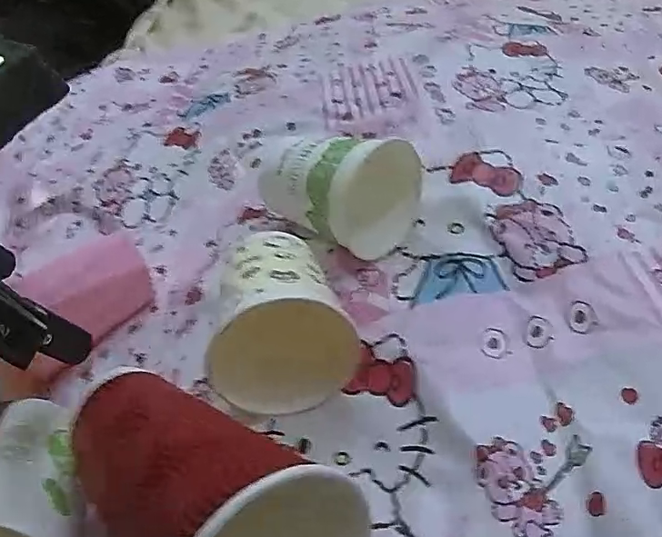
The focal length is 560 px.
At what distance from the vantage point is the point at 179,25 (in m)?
0.921

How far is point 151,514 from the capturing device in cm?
15.6

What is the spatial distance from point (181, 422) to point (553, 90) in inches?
15.08

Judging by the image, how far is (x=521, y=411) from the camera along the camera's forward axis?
22.8cm

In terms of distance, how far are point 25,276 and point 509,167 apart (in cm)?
31.9

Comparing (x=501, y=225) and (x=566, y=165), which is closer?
(x=501, y=225)

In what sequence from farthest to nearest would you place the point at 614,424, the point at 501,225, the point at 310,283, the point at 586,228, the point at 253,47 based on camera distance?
the point at 253,47, the point at 501,225, the point at 586,228, the point at 310,283, the point at 614,424

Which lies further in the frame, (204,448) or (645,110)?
(645,110)

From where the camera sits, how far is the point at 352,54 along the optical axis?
568mm

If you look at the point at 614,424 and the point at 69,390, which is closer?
the point at 614,424

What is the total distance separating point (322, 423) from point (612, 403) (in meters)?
0.134

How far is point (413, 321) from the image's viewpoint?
28.5 centimetres

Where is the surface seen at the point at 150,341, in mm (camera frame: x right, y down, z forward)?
(-113, 41, 335)

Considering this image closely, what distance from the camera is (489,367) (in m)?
0.249

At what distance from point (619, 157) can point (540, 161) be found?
0.054 metres

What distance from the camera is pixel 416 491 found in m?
0.218

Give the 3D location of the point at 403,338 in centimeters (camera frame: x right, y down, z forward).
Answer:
(3.6, 3.5, 27.8)

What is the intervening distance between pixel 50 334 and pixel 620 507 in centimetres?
25.1

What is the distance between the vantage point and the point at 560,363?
23.8 centimetres

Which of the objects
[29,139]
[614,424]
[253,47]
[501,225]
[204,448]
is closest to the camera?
[204,448]

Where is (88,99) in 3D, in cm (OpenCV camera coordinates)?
(-30.8, -22.2, 63.9)

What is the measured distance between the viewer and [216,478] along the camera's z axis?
0.510 ft

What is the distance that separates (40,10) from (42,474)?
1011 millimetres
